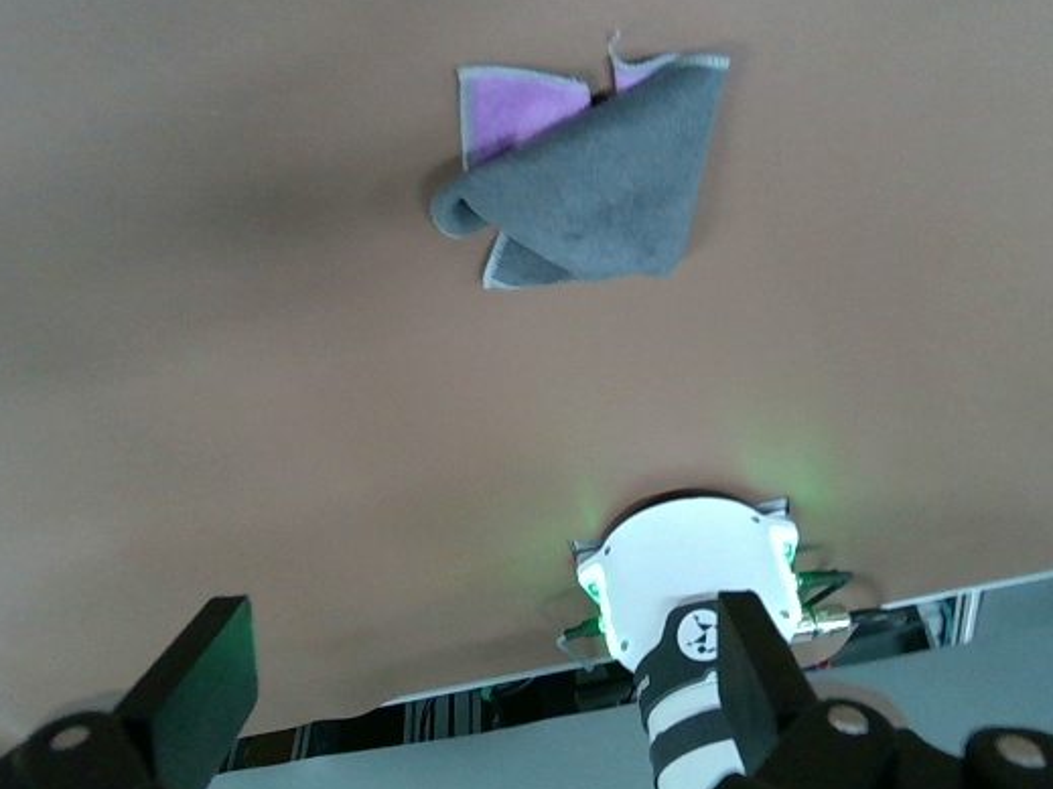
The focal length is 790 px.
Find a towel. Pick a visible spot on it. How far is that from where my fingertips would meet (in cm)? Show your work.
Where the fingertips would meet: pixel (488, 601), depth ≈ 16.4 cm
Towel: pixel (587, 189), depth ≈ 42.3 cm
Forward = object depth - fingertip depth = 42.3 - 16.4 = 25.9 cm
Right of the fingertips ≈ 3.6 cm
Down from the fingertips ≈ -12.8 cm
Distance = √(forward² + right² + down²) = √(25.9² + 3.6² + (-12.8)²) = 29.1 cm
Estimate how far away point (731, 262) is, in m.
0.498
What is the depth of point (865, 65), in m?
0.421
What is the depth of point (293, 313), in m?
0.502
